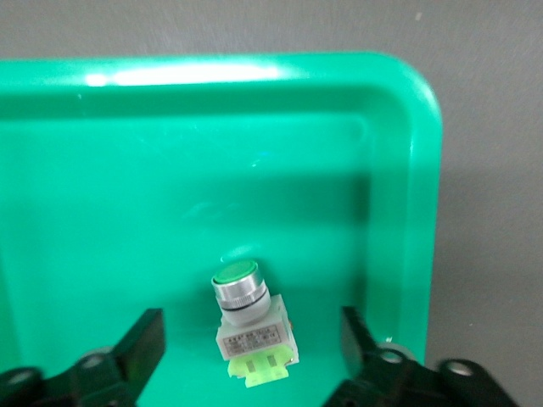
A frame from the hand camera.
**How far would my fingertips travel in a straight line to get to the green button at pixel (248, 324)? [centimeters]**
0.9

